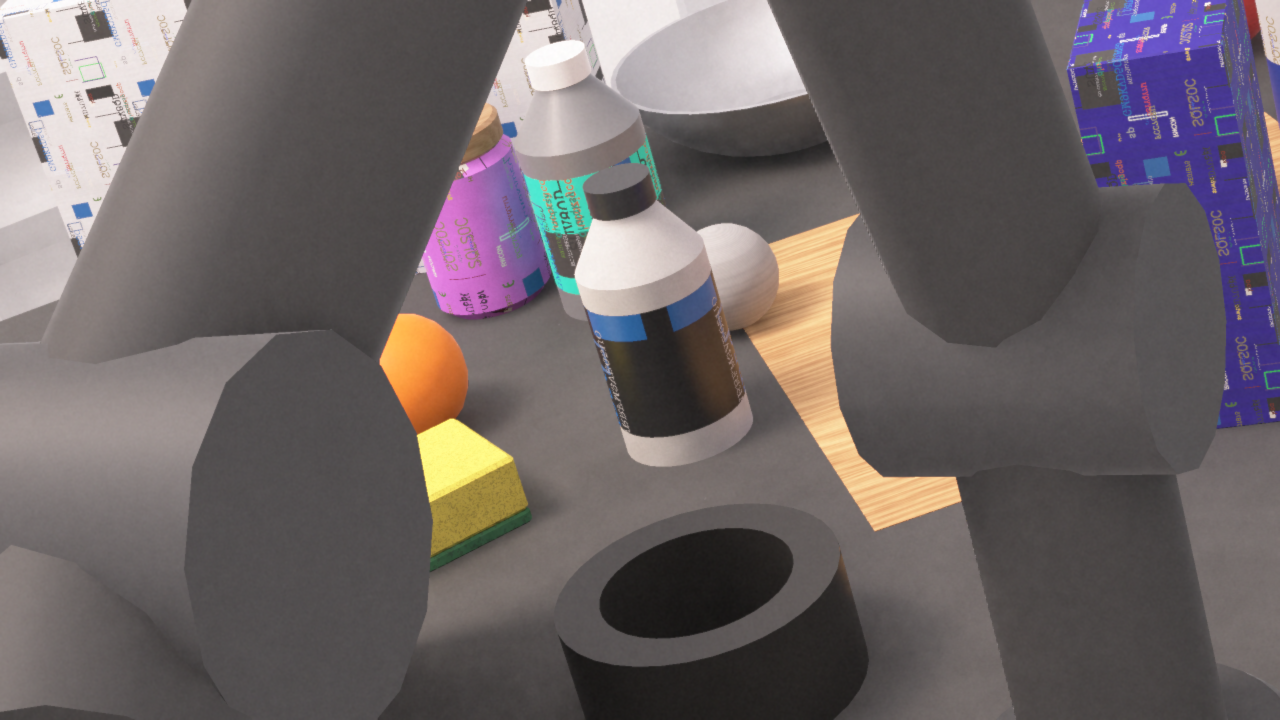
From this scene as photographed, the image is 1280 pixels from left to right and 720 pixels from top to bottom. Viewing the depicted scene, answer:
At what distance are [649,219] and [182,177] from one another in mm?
671

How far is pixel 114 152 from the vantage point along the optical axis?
1.574 m

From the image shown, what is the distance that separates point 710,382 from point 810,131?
29.7 centimetres

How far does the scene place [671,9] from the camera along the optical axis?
3.183 m

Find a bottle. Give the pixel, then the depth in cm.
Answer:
(658, 324), 127.6 cm

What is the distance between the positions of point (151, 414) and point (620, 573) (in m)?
0.573

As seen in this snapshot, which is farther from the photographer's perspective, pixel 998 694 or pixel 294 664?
pixel 998 694

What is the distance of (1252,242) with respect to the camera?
1.165 metres

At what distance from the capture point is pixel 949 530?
1.194 metres

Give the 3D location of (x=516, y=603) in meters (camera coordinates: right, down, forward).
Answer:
(-0.052, 0.102, 1.235)

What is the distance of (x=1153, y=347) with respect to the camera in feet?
2.807

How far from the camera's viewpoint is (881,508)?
1.224m

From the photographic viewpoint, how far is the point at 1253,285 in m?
1.174

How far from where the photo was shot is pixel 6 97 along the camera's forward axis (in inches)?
137.85

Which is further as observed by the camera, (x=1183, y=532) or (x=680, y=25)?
(x=680, y=25)

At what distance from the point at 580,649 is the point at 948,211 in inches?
12.72

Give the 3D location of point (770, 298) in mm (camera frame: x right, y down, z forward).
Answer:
(62, -29, 1398)
